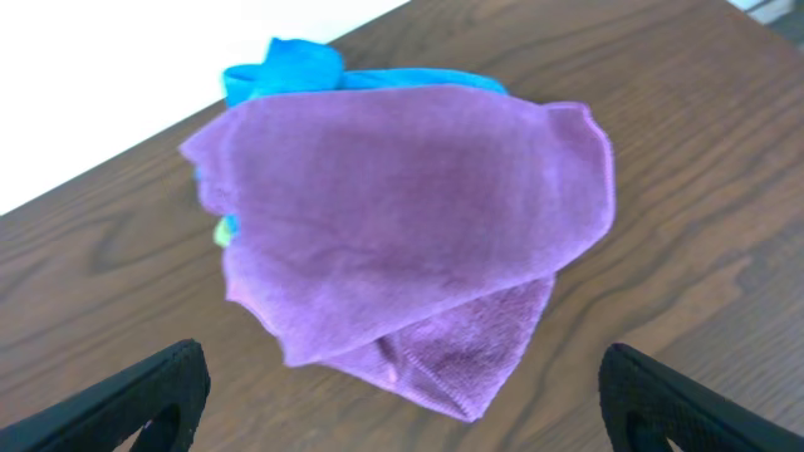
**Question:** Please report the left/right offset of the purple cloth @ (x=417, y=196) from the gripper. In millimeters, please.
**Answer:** 11 mm to the right

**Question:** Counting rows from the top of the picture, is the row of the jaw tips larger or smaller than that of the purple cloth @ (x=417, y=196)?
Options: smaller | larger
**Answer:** larger

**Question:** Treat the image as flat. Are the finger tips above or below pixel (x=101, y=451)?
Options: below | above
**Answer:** above

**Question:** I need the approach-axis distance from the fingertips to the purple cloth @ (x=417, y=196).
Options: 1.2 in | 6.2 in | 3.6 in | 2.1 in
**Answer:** 6.2 in

